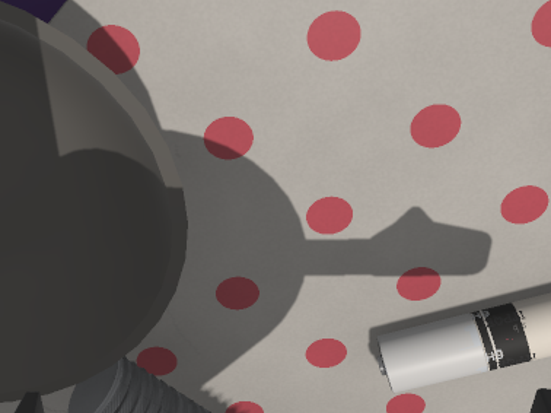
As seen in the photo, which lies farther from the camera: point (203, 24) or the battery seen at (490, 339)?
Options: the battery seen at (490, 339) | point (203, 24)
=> the battery seen at (490, 339)
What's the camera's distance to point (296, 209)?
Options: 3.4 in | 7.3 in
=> 7.3 in
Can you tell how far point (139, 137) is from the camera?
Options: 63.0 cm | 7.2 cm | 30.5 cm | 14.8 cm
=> 14.8 cm
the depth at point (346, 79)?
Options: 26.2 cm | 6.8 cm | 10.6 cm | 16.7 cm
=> 16.7 cm
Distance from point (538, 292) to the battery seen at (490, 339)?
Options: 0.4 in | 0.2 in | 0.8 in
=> 0.8 in
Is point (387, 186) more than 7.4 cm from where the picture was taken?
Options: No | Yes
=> Yes
